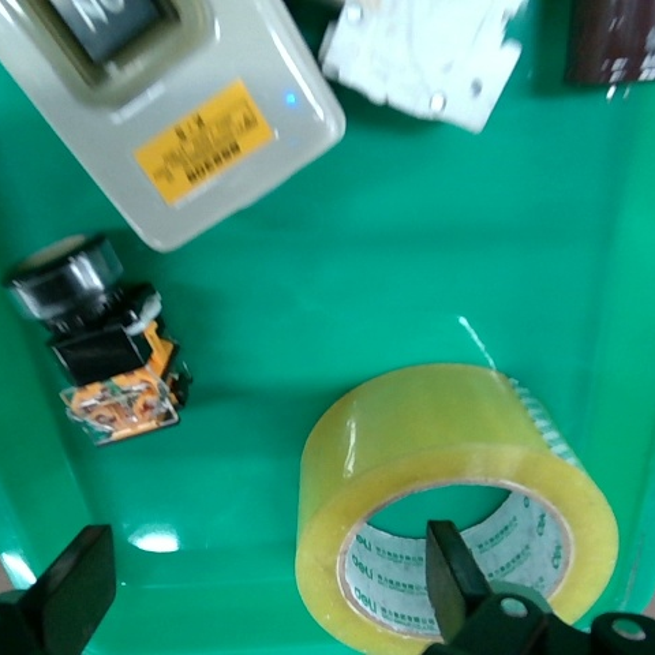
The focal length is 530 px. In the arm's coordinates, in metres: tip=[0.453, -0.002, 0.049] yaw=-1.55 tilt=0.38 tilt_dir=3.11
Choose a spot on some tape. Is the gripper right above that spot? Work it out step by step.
Tape: pixel (420, 429)
Going straight down, the gripper lands at: (282, 424)
Offset right in the image ≈ 0.048 m
Offset up in the image ≈ 0.023 m
Image right, in the arm's axes = (cos(yaw), sin(yaw)) = (cos(-1.55), sin(-1.55)) = (0.021, -1.000)
Image up, in the arm's axes = (-sin(yaw), cos(yaw)) = (1.000, 0.021)
Move = offset right × image right + offset up × image up = 0.048 × (0.021, -1.000) + 0.023 × (1.000, 0.021) = (0.024, -0.048) m
New position = tip + move = (0.453, -0.002) + (0.024, -0.048) = (0.477, -0.050) m
Distance to move = √(0.024² + (-0.048)²) = 0.054 m
Lined up (within 0.02 m)? 0.054 ≥ 0.02, so no
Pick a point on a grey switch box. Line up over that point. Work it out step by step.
Grey switch box: pixel (103, 26)
Going straight down, the gripper lands at: (282, 424)
Offset right in the image ≈ -0.028 m
Offset up in the image ≈ 0.138 m
Image right, in the arm's axes = (cos(yaw), sin(yaw)) = (cos(-1.55), sin(-1.55)) = (0.021, -1.000)
Image up, in the arm's axes = (-sin(yaw), cos(yaw)) = (1.000, 0.021)
Move = offset right × image right + offset up × image up = -0.028 × (0.021, -1.000) + 0.138 × (1.000, 0.021) = (0.137, 0.031) m
New position = tip + move = (0.453, -0.002) + (0.137, 0.031) = (0.590, 0.029) m
Distance to move = √(0.137² + 0.031²) = 0.140 m
Lined up before moving (within 0.02 m)? 0.140 ≥ 0.02, so no
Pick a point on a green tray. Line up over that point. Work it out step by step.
Green tray: pixel (557, 246)
Going straight down, the gripper lands at: (282, 424)
Offset right in the image ≈ 0.098 m
Offset up in the image ≈ 0.073 m
Image right, in the arm's axes = (cos(yaw), sin(yaw)) = (cos(-1.55), sin(-1.55)) = (0.021, -1.000)
Image up, in the arm's axes = (-sin(yaw), cos(yaw)) = (1.000, 0.021)
Move = offset right × image right + offset up × image up = 0.098 × (0.021, -1.000) + 0.073 × (1.000, 0.021) = (0.075, -0.096) m
New position = tip + move = (0.453, -0.002) + (0.075, -0.096) = (0.528, -0.098) m
Distance to move = √(0.075² + (-0.096)²) = 0.122 m
Lined up before moving (within 0.02 m)? 0.122 ≥ 0.02, so no
